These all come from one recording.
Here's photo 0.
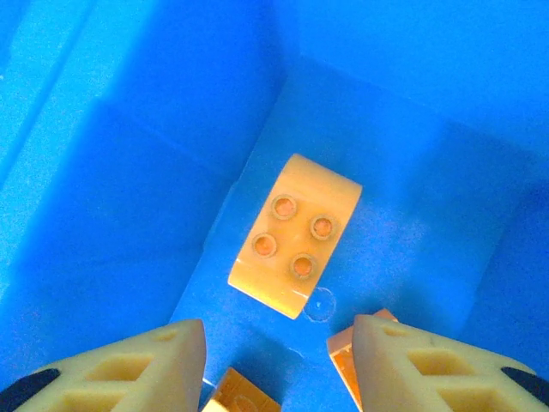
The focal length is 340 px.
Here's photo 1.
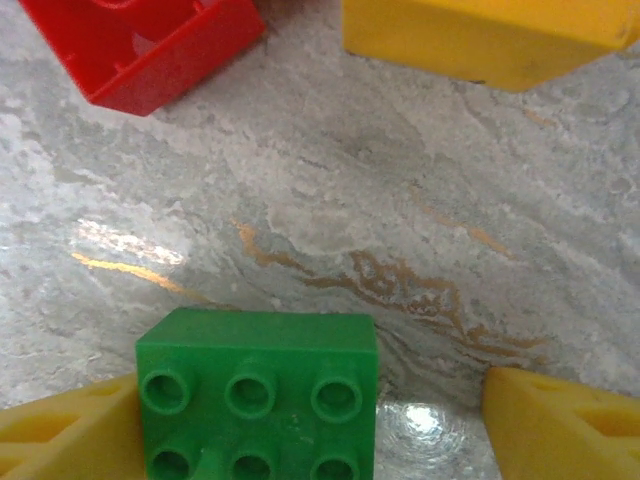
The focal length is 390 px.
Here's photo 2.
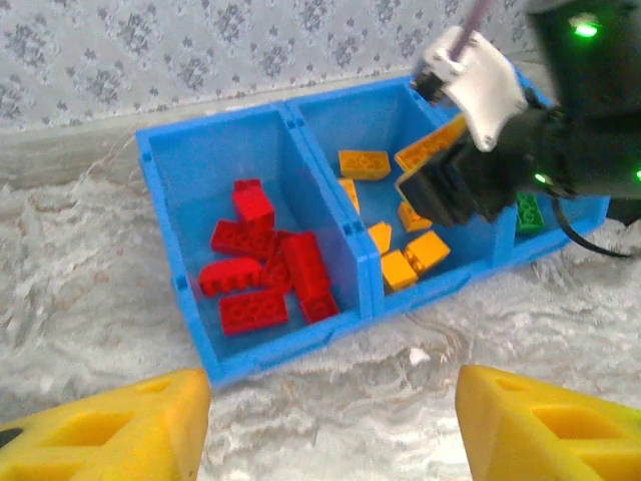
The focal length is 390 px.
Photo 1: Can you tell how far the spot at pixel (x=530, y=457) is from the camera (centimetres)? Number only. 7.5
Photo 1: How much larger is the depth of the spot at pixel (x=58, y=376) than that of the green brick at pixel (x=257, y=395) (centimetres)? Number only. 2.5
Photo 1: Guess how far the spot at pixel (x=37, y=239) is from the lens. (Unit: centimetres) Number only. 9.3
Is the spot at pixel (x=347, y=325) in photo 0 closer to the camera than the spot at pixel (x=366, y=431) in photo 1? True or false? False
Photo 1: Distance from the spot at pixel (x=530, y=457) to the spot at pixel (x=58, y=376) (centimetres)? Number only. 11.1
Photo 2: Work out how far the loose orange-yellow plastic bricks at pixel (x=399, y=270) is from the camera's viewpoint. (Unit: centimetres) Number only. 41.4
